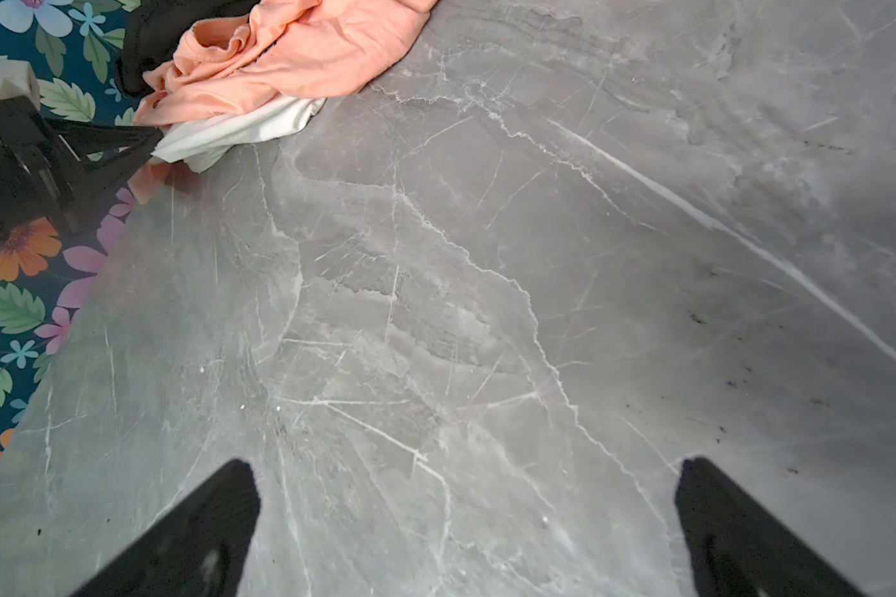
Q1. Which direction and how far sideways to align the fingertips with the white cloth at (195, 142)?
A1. 0.257 m to the left

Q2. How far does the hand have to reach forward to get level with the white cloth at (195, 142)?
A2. about 0.354 m

